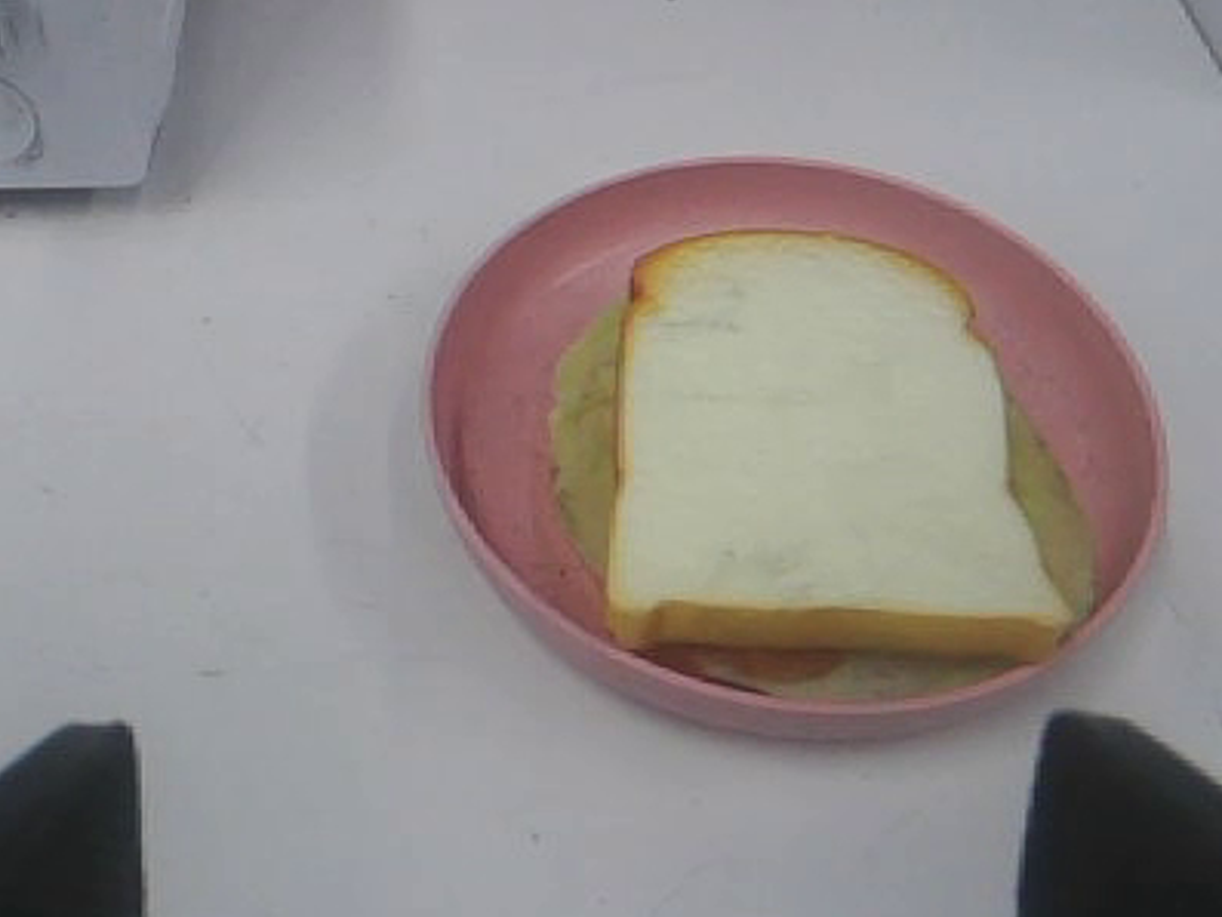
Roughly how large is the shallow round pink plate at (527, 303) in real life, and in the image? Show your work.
True size ≈ 20.5 cm
Edges: (432, 449), (1161, 449)
Size in pixels = 1161 - 432 = 729 px
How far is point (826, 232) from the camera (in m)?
0.503
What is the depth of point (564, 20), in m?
0.608
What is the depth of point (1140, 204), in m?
0.547
